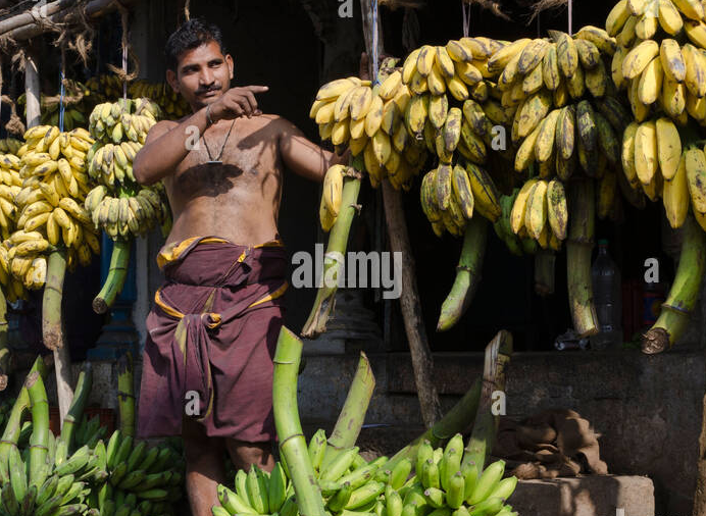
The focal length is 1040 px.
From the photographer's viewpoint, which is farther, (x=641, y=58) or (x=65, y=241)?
(x=65, y=241)

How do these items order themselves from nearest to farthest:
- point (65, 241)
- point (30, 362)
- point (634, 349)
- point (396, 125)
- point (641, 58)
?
point (641, 58)
point (396, 125)
point (634, 349)
point (65, 241)
point (30, 362)

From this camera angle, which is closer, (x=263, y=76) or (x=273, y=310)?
(x=273, y=310)

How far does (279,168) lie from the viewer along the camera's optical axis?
451cm

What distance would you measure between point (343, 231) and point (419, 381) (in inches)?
29.0

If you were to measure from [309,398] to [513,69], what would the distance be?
292cm

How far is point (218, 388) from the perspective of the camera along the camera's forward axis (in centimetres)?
415

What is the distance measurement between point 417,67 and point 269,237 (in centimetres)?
102

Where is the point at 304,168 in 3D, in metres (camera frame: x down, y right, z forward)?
(-0.37, -0.20, 4.36)

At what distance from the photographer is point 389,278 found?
15.6 feet

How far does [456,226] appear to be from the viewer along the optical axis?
3.85 metres

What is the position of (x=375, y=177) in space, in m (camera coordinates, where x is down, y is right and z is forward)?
(-0.31, 0.09, 4.02)

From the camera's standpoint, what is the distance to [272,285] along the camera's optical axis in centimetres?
441

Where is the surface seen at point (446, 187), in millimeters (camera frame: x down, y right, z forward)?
(-256, 339, 3794)

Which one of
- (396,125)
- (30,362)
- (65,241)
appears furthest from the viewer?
(30,362)

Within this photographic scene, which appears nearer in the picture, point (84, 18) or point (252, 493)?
point (252, 493)

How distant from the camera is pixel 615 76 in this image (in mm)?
3397

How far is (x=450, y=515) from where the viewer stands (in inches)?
138

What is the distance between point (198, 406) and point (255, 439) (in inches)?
10.5

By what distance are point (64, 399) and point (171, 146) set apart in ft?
6.79

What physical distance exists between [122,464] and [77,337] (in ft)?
10.00

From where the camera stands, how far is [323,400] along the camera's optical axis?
593cm

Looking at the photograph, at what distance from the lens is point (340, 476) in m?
3.62
